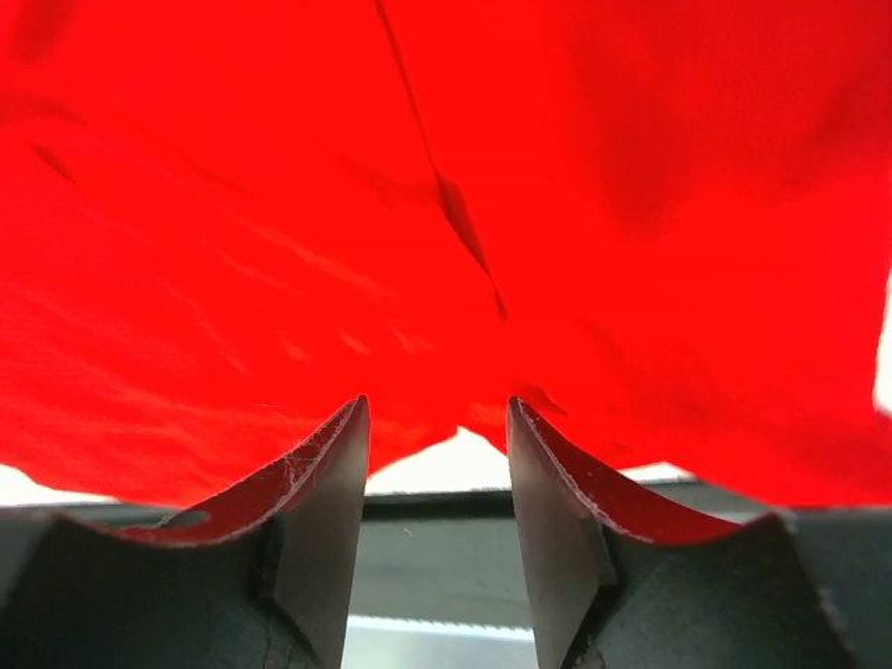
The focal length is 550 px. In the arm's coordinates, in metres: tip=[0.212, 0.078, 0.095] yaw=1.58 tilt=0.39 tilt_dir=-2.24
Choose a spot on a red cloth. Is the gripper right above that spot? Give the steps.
Red cloth: at (605, 212)
Going straight down, the gripper lands at: (500, 273)
Gap right in the image ~ 0.034 m
Gap up in the image ~ 0.030 m
Image right, in the arm's axes = (cos(yaw), sin(yaw)) = (cos(1.58), sin(1.58)) = (-0.009, 1.000)
Image up, in the arm's axes = (-sin(yaw), cos(yaw)) = (-1.000, -0.009)
Move = gap right * image right + gap up * image up = 0.034 * (-0.009, 1.000) + 0.030 * (-1.000, -0.009) = (-0.030, 0.034) m
New position = tip + move = (0.212, 0.078) + (-0.030, 0.034) = (0.182, 0.112) m
Length of the move = sqrt((-0.030)**2 + 0.034**2) = 0.045 m
Lined up (within 0.02 m)? 0.045 >= 0.02, so no
